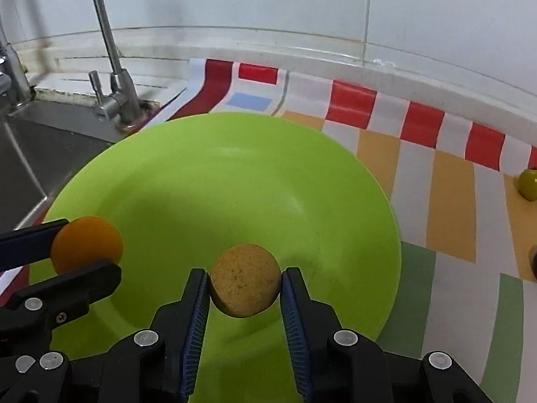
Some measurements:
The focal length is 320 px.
Measured across, the speckled tan fruit comes to 0.03 metres.
